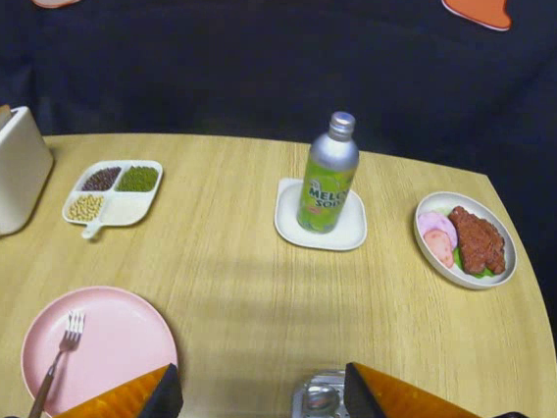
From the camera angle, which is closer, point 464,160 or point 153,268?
point 153,268

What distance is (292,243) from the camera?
1.428ft

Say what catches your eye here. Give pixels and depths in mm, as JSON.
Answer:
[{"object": "pink plate", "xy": [104, 343], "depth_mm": 296}, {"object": "small white dish", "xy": [340, 236], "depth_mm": 443}, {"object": "green bottle", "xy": [329, 177], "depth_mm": 360}, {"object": "fork", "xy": [60, 358], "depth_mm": 270}, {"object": "table", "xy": [236, 309], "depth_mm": 355}]

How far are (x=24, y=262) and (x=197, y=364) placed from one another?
0.321 m

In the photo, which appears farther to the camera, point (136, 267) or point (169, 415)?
point (136, 267)

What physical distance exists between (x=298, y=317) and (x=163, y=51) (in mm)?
613

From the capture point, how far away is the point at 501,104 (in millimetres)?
533

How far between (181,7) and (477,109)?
0.629 m

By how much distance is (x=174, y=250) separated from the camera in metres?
0.411

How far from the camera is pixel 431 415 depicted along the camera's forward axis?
0.080m

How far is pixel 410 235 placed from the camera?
46.1 cm

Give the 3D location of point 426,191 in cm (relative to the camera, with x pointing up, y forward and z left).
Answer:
(4.1, 53.9, -26.6)

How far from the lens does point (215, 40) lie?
1.746ft

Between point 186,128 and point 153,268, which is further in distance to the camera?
point 186,128

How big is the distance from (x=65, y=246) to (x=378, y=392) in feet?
1.506

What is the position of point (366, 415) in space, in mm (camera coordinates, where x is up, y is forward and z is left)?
(-89, 96, -35)

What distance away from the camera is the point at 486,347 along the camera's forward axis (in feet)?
1.062

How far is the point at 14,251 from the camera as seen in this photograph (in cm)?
37.5
